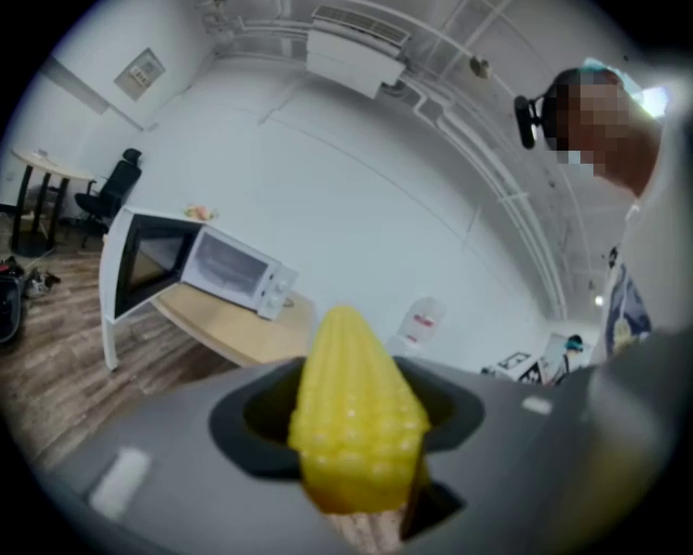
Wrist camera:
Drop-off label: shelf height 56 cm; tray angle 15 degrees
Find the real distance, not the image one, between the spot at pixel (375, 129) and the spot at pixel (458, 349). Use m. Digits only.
2.85
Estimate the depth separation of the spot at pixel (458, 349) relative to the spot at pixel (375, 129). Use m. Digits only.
0.39
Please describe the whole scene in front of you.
A gripper is holding a yellow ear of corn in a white-walled room with a wood-look floor. Behind it, a microwave with its door open sits on a table, with a chair and another table off to the left. A person wearing something dark on their head stands at the right, under exposed pipes on the ceiling.
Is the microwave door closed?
No, it's open.
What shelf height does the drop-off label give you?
The label gives a shelf height of 56 cm.
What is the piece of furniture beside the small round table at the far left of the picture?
A black office chair.
